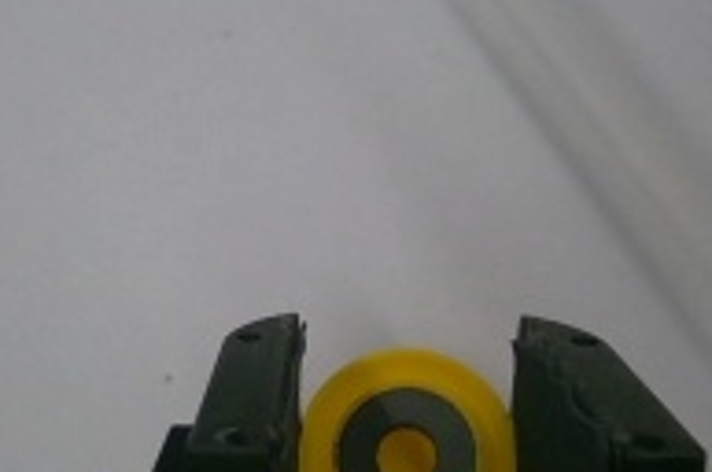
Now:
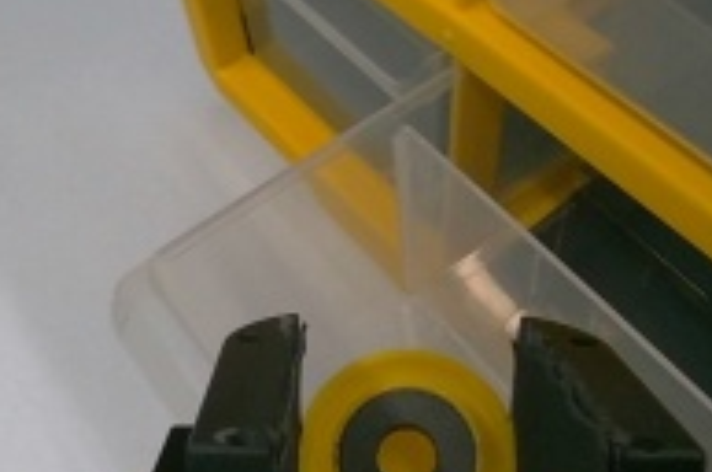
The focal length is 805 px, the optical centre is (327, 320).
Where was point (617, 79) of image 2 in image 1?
out of view
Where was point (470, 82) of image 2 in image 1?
out of view
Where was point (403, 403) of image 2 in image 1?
moved
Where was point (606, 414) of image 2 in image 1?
on the gripper
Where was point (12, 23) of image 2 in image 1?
out of view
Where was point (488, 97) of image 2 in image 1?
out of view
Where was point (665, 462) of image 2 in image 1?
on the gripper
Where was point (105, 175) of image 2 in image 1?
out of view
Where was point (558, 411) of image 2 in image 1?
on the gripper
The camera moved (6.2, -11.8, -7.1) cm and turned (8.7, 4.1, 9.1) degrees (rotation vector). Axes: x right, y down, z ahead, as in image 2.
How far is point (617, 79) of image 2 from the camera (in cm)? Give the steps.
In image 1: out of view, so can't triangulate
Estimated depth ≈ 15.2 cm
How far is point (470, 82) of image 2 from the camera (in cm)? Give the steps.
In image 1: out of view, so can't triangulate
Estimated depth ≈ 18.9 cm
